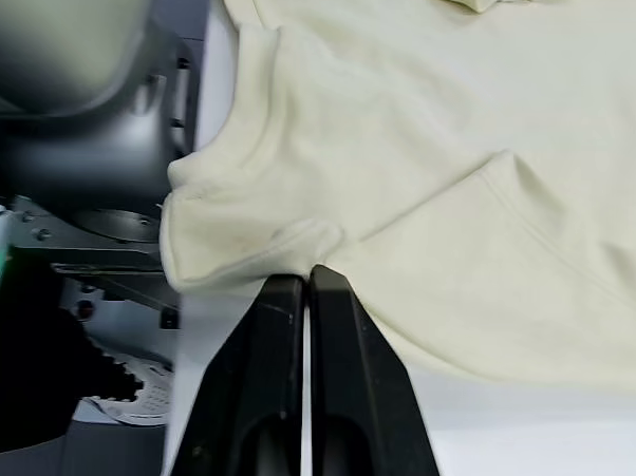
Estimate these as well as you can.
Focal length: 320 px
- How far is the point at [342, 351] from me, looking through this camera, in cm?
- 6.1 centimetres
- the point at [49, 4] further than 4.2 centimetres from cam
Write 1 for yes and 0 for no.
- 1
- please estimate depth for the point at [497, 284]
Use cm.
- 14.2 centimetres
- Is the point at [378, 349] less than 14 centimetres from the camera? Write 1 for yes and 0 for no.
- 1
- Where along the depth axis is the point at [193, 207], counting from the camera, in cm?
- 11.9 centimetres
